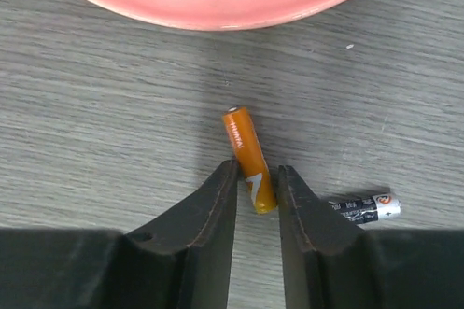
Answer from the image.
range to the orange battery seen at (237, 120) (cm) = 14.3
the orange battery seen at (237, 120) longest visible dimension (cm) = 4.4
